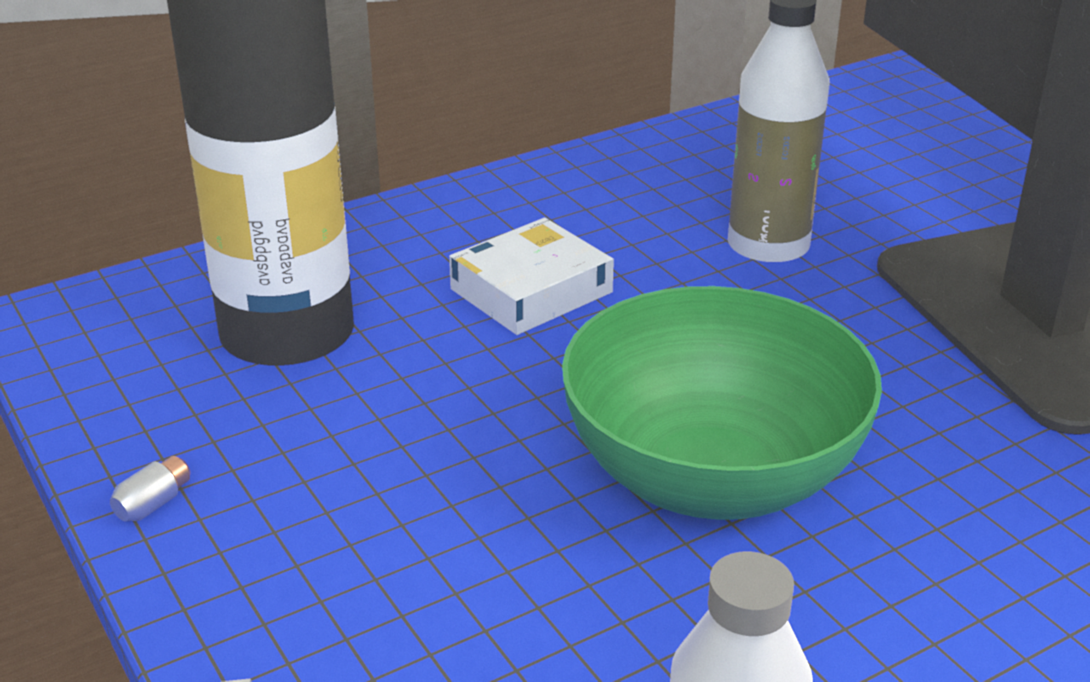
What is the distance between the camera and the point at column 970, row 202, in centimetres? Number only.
107.5
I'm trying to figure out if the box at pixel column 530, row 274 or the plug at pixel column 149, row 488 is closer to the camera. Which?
plug
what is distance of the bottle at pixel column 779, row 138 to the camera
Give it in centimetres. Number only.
95.0
